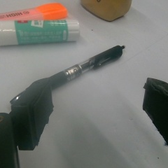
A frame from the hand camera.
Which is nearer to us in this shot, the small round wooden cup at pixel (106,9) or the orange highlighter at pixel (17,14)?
the orange highlighter
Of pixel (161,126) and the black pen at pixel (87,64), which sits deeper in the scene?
the black pen at pixel (87,64)
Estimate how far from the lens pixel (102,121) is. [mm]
137 mm
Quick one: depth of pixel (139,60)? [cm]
19.6 cm
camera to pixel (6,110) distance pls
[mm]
129 mm
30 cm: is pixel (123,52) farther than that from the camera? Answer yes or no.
no
